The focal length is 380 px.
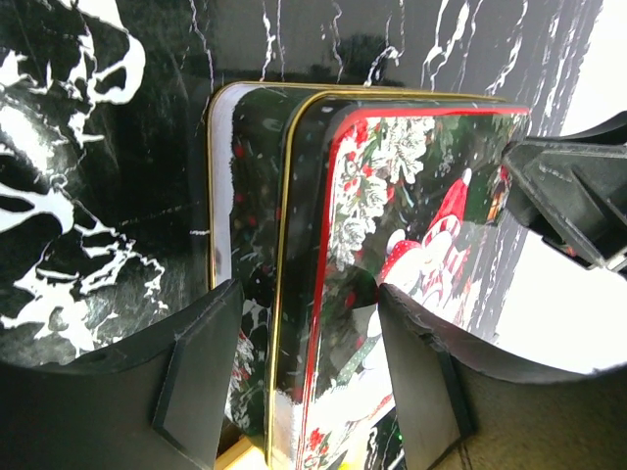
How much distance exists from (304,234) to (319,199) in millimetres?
13

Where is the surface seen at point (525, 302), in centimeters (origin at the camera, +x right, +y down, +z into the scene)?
(37.7, 11.4, 67.9)

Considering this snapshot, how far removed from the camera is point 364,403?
191 mm

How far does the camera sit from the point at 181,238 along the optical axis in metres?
0.151

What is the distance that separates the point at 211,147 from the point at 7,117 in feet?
0.198

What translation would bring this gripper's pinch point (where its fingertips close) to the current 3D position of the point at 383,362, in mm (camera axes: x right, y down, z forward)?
(36, 42, 38)

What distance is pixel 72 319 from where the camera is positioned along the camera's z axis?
0.131m

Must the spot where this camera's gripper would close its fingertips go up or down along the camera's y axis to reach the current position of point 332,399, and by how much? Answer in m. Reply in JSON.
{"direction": "down", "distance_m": 0.050}

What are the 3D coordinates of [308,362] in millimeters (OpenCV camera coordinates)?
(-2, 45, 137)

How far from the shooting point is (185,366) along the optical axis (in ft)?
0.266

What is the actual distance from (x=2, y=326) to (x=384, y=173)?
129 mm

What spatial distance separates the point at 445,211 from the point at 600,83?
1.658 ft

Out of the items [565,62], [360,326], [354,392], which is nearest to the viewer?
[360,326]

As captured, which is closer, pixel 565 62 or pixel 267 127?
pixel 267 127

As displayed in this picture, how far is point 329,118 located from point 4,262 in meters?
0.104

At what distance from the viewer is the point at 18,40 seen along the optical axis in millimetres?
96

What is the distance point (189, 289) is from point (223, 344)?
5.6 centimetres

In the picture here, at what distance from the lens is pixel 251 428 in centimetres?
17.0

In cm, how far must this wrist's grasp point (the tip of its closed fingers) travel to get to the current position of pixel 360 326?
2.6

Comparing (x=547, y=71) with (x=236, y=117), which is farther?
(x=547, y=71)

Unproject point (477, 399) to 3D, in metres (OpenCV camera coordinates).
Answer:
(0.025, 0.025, 0.059)

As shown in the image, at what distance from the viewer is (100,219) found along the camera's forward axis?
12.6 centimetres

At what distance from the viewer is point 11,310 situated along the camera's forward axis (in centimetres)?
11.7

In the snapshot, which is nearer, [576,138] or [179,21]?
[179,21]

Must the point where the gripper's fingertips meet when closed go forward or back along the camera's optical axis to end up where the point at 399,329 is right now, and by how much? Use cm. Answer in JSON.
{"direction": "back", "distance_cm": 3.8}

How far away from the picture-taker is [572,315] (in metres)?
0.632

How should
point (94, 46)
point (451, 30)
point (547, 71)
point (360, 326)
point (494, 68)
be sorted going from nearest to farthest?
point (94, 46)
point (360, 326)
point (451, 30)
point (494, 68)
point (547, 71)
